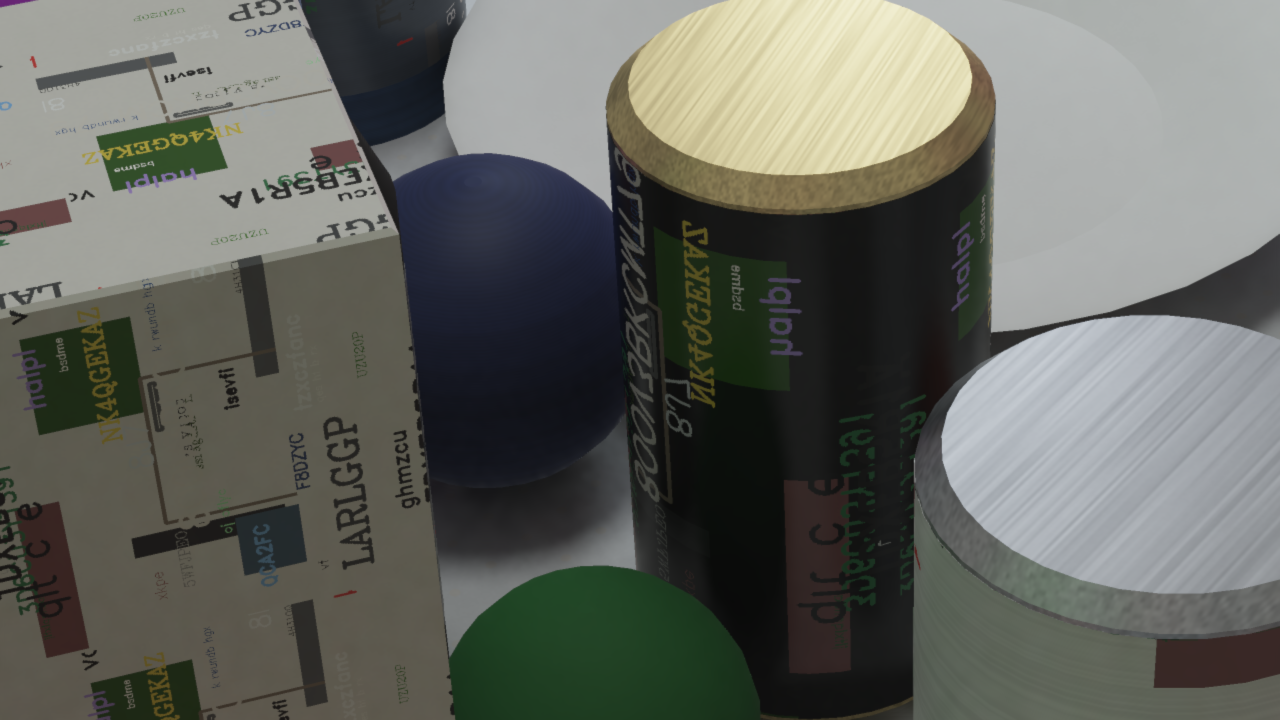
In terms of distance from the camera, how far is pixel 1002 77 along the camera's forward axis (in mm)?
757

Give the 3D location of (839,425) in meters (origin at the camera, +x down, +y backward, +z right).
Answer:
(0.011, -0.545, 0.034)

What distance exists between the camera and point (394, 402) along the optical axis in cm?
42.5

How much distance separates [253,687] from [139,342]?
0.205ft

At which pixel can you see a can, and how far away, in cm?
(797, 320), 53.1 cm

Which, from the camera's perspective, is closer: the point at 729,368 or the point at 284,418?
the point at 284,418

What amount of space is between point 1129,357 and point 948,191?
0.049m

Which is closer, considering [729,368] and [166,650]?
[166,650]

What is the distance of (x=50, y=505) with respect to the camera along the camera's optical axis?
0.418 metres

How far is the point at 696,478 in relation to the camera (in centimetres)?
56.0

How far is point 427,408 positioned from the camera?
0.614m

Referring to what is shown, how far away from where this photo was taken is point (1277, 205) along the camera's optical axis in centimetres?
68.4

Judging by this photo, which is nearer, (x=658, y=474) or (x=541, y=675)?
(x=541, y=675)

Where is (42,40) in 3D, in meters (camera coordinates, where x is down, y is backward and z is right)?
(-0.045, -0.451, -0.084)

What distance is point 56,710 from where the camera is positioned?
43.9cm

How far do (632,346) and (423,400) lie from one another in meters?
0.067

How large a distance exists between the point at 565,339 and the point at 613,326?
0.012 m

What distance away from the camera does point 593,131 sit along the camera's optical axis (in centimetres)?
73.9
